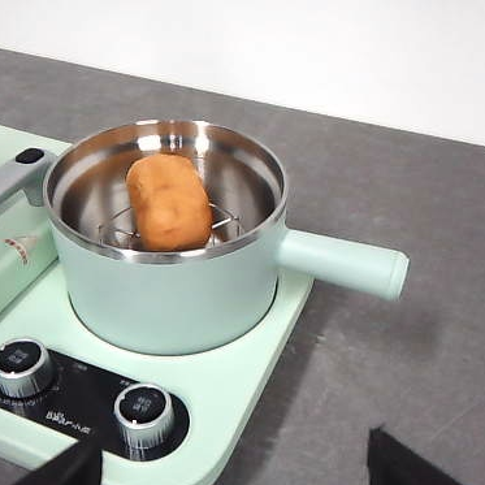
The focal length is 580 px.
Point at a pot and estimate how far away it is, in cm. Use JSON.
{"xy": [150, 302], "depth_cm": 35.1}
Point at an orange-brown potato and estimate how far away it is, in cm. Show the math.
Location: (169, 202)
Edges: (134, 211), (206, 193)
Size in the image = sqrt((206 - 134)**2 + (211 - 193)**2) = 74 px
True size ~ 4.8 cm
Distance from the camera = focal length * true size / size in the image = 580 * 4.8 / 74 = 37.6 cm
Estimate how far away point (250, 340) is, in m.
0.396
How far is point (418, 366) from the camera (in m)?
0.456
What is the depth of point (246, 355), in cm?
38.6
